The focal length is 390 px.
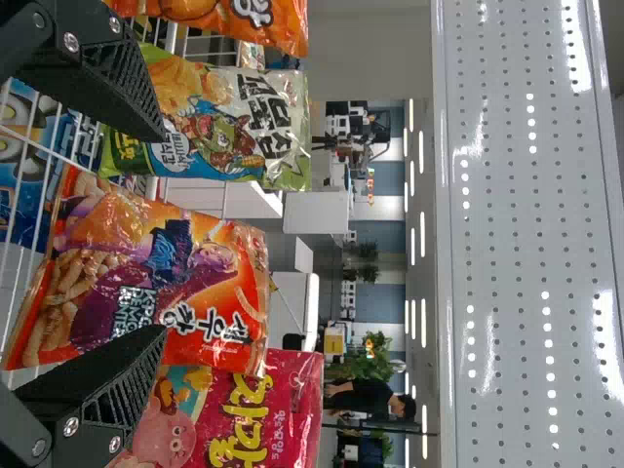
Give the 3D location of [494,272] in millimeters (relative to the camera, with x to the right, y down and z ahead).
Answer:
(188, 43, 403)

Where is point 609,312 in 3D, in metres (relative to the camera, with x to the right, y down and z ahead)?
(0.295, 0.081, 0.382)

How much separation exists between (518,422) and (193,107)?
1.492 ft

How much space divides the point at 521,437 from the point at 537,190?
0.253 meters

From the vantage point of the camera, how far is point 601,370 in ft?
1.222

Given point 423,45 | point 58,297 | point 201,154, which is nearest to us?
point 58,297

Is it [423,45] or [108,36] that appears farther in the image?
[423,45]

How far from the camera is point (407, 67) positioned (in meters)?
2.088

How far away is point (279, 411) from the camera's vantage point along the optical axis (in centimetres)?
39.1

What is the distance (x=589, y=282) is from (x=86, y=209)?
1.610 ft

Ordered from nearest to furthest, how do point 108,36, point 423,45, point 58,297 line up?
point 108,36 → point 58,297 → point 423,45

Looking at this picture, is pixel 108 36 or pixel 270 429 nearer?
pixel 108 36

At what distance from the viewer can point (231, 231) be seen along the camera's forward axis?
41.6 cm

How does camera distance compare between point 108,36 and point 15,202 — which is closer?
point 108,36

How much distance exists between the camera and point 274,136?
1.425 ft

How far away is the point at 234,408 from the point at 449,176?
1.093 feet

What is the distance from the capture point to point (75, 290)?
30.8 centimetres

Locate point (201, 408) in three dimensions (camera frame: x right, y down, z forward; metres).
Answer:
(-0.111, 0.171, 0.369)

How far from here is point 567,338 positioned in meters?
0.381

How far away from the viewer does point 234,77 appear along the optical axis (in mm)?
430

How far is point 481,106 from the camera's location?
44.0 cm

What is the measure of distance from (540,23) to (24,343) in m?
0.615

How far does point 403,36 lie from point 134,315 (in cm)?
194.5
